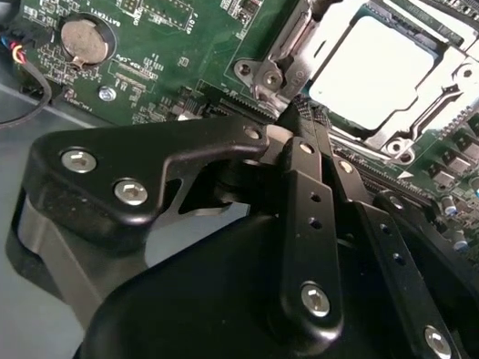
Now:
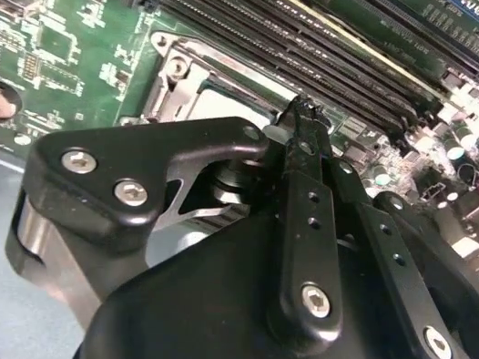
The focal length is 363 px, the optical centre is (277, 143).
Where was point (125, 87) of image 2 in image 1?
[250, 19]
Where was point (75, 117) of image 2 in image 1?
[178, 63]
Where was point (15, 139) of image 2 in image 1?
[99, 94]
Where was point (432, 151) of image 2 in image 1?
out of view
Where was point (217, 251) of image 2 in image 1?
on the gripper
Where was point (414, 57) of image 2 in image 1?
out of view
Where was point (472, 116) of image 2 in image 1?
out of view
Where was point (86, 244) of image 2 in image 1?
on the gripper
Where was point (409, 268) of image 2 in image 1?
on the gripper
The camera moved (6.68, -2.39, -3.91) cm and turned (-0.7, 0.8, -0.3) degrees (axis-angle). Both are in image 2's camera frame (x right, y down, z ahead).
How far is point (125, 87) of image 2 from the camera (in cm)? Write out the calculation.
Match in image 1: (250, 19)
Lens distortion: small
Without the rotation = (250, 19) rotated by (0.7, -0.8, 0.3) degrees = (245, 14)
Disparity in x = 245 − 125 = 120 px
Pixels from centre = 245 − 277 = -32 px
Depth = (focal length × move right − pixels from centre × move ahead) / disparity = (363 × 6.68 − (-32) × (-3.91)) / 120 = (2424.84 − 125.12) / 120 = 2299.72 / 120 = 19.2 cm
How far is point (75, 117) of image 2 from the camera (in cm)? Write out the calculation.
Match in image 1: (178, 63)
Lens distortion: small
Without the rotation = (178, 63) rotated by (0.7, -0.8, 0.3) degrees = (173, 57)
Disparity in x = 173 − 75 = 98 px
Pixels from centre = 173 − 277 = -104 px
Depth = (focal length × move right − pixels from centre × move ahead) / disparity = (363 × 6.68 − (-104) × (-3.91)) / 98 = (2424.84 − 406.64) / 98 = 2018.2 / 98 = 20.6 cm
